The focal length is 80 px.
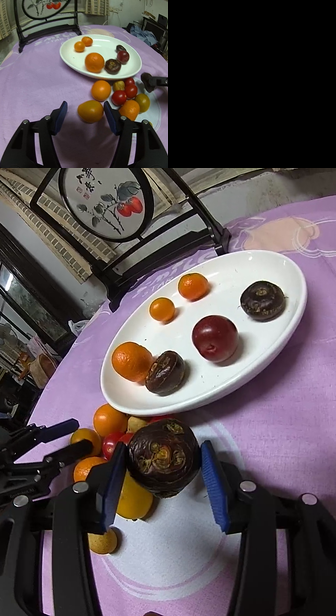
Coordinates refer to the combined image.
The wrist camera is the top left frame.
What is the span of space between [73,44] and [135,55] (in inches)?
8.75

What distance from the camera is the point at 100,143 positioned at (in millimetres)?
101

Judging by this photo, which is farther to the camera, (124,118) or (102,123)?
(102,123)

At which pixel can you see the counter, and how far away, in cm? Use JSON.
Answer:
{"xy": [33, 84], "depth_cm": 16.9}

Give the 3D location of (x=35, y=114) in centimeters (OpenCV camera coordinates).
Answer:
(-9.5, 6.1, 12.6)

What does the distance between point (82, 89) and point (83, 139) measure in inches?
3.98

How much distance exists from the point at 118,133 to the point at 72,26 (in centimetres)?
50.5

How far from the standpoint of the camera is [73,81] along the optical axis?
0.588 ft

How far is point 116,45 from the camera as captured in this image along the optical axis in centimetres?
27.9

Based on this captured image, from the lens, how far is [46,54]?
0.250 m

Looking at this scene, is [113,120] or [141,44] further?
[141,44]

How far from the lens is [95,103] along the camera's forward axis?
0.116 metres

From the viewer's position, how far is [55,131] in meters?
0.062

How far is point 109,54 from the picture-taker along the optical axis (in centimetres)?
24.4

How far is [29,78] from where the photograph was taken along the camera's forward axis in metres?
0.179

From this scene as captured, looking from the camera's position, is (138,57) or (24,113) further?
(138,57)

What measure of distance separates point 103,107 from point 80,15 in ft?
3.723

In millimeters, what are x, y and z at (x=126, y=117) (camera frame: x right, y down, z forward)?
(47, 38, 74)

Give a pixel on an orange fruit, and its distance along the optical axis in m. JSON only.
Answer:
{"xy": [90, 111], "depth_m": 0.108}
